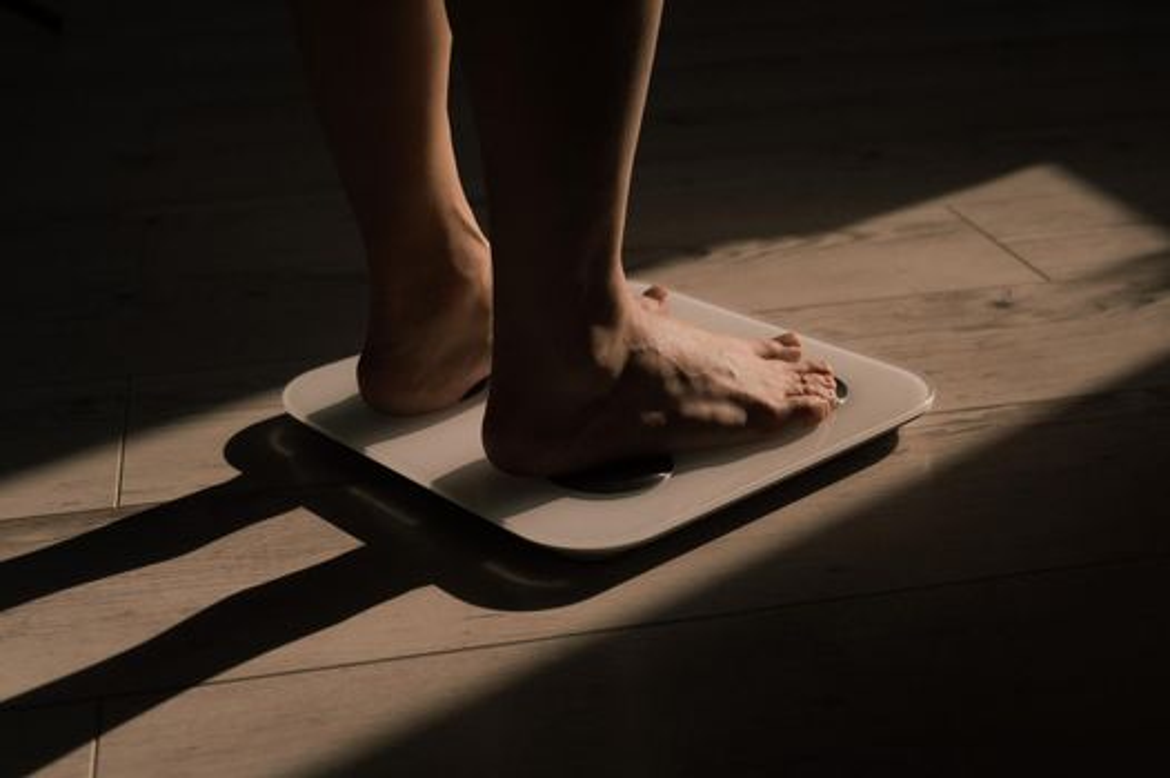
[INFO] the scale platform at pixel (606, 492) depth from viewpoint: 144 cm.
[INFO] lens-to-surface at (1048, 579) distance: 136 cm.
[INFO] farther from viewpoint the surface at (147, 563) vs the surface at (1075, 238): The surface at (1075, 238).
[INFO] the surface at (572, 539) distance to camera: 139 cm.
[INFO] Distance (the scale platform at pixel (606, 492), the surface at (147, 563)): 27 cm.
[INFO] point-to-point distance the surface at (1048, 579)–the surface at (1075, 238): 58 cm.
